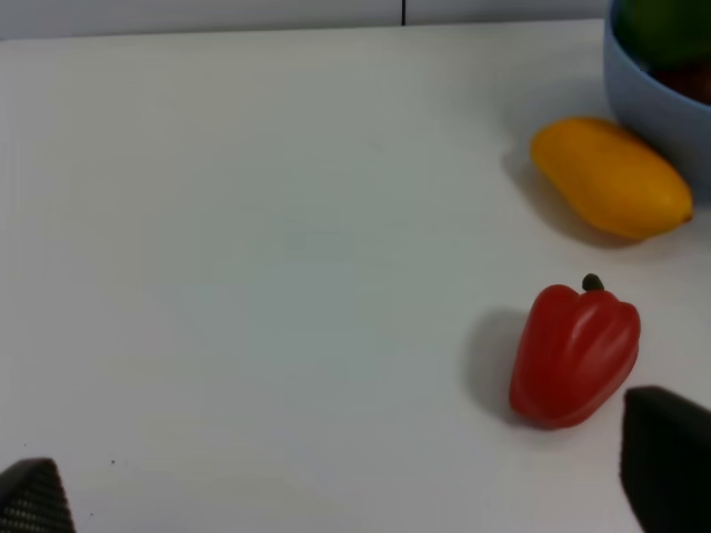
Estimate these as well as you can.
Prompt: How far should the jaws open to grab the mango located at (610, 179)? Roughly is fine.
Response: Around 6 cm, I'd say.

